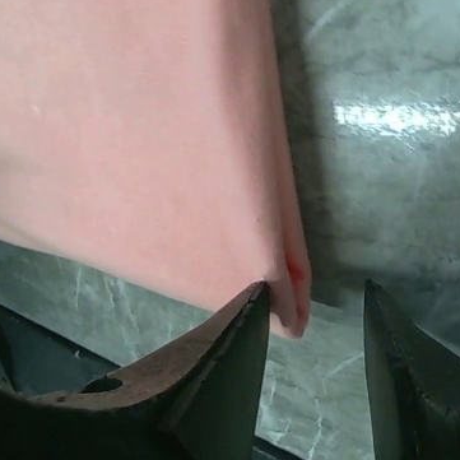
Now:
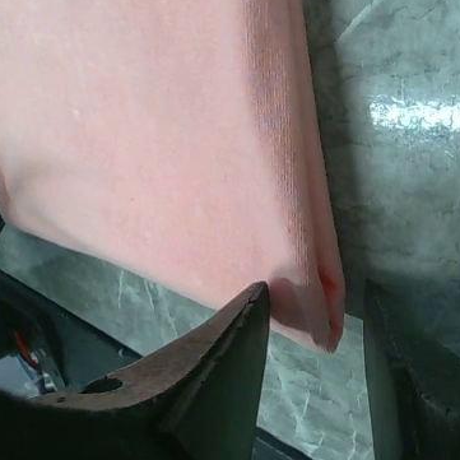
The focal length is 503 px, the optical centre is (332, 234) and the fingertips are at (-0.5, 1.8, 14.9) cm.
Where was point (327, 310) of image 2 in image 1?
[294, 299]
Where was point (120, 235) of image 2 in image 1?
[81, 231]
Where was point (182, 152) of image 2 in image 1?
[149, 147]
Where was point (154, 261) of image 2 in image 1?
[119, 257]
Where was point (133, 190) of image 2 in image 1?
[96, 185]
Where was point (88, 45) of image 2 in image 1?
[50, 39]
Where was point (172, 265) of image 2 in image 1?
[138, 260]
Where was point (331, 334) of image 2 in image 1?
[298, 322]
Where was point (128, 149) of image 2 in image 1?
[90, 145]
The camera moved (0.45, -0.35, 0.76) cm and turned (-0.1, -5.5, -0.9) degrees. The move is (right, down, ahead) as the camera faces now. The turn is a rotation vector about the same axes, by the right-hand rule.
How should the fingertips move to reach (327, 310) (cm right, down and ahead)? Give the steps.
Match in image 1: (294, 299)
Lens distortion: small
Without the rotation = (294, 299) rotated by (0.1, 5.5, 0.9) degrees = (341, 298)
Disparity in x = 341 - 327 = 14 px
Pixels from centre = 341 - 332 = 9 px
Depth = (focal length · move right - pixels from centre · move ahead) / disparity = (503 · 0.45 - 9 · 0.76) / 14 = (226.35 - 6.84) / 14 = 219.51 / 14 = 15.7 cm
Right of the camera = (x - centre x) · depth / focal length = (327 - 332) · 15.7 / 503 = -0.2 cm
Down from the camera = (y - centre y) · depth / focal length = (310 - 234) · 15.7 / 503 = 2.4 cm
From the fingertips = (right, down, depth) - fingertips = (-0.2, 2.4, 15.7) - (-0.5, 1.8, 14.9) = (0.3, 0.6, 0.8) cm
Would the fingertips close on that exact spot? yes
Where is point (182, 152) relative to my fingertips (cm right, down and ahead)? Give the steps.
Match in image 1: (149, 147)
Lens distortion: small
Without the rotation = (149, 147) rotated by (0.1, 5.5, 0.9) degrees = (203, 146)
Disparity in x = 203 - 182 = 21 px
Pixels from centre = 203 - 332 = -129 px
Depth = (focal length · move right - pixels from centre · move ahead) / disparity = (503 · 0.45 - (-129) · 0.76) / 21 = (226.35 - (-98.04)) / 21 = 324.39 / 21 = 15.4 cm
Right of the camera = (x - centre x) · depth / focal length = (182 - 332) · 15.4 / 503 = -4.6 cm
Down from the camera = (y - centre y) · depth / focal length = (152 - 234) · 15.4 / 503 = -2.5 cm
From the fingertips = (right, down, depth) - fingertips = (-4.6, -2.5, 15.4) - (-0.5, 1.8, 14.9) = (-4.1, -4.3, 0.5) cm
Would the fingertips close on that exact spot? no
